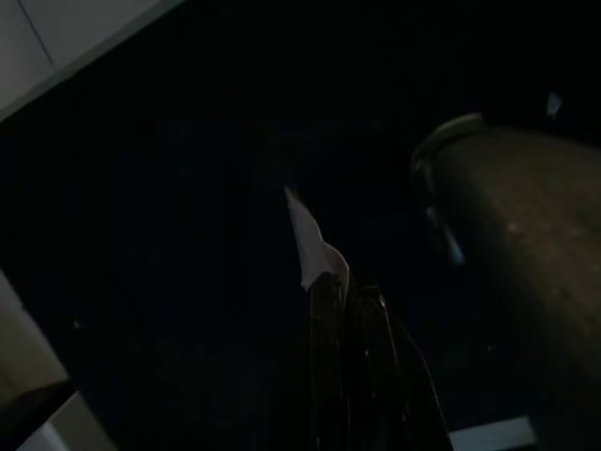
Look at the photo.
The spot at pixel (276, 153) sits 627 millimeters from the camera.
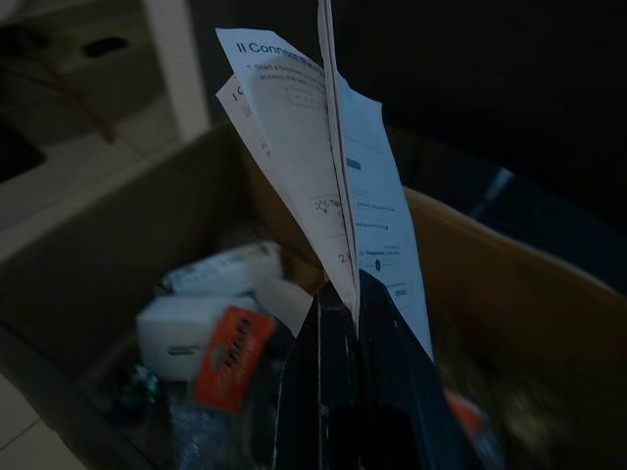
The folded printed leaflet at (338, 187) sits 105 millimeters from the camera.
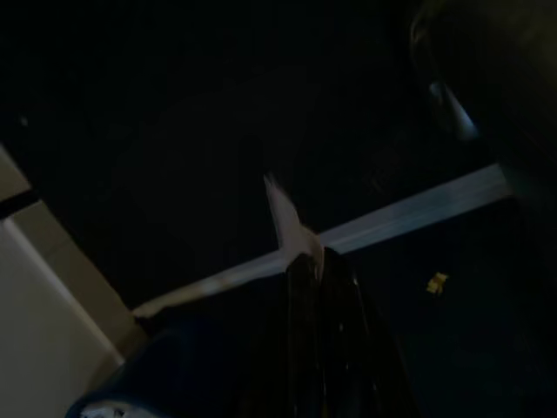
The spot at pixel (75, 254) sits 836 millimeters from the camera.
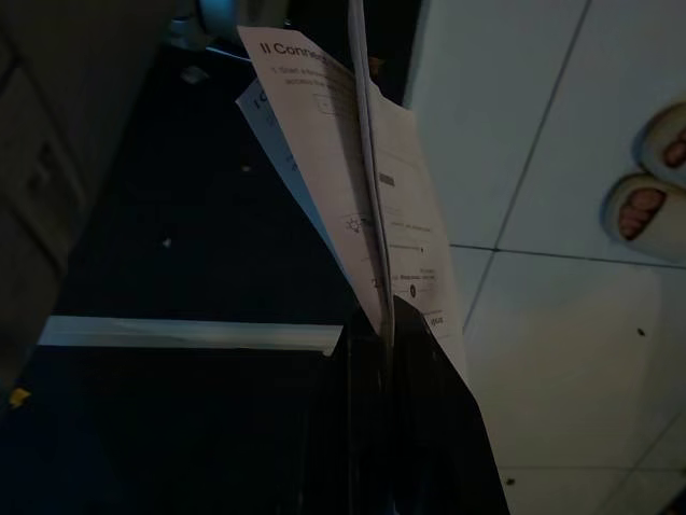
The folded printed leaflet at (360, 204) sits 101 millimeters from the camera.
